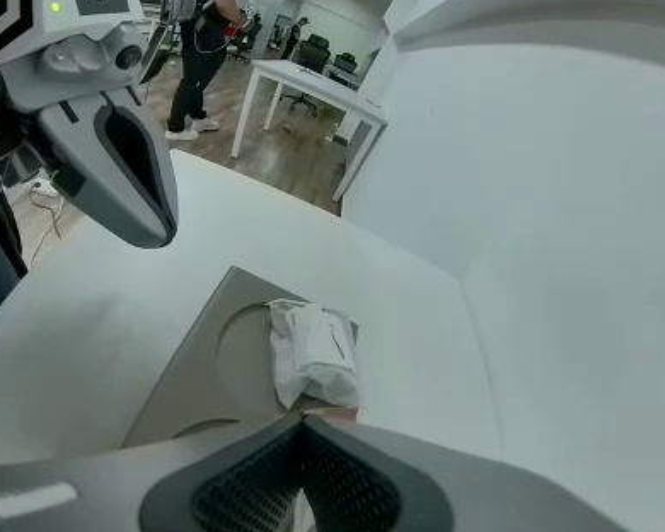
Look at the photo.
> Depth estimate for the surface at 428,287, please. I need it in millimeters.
431
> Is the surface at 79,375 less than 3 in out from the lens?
nope
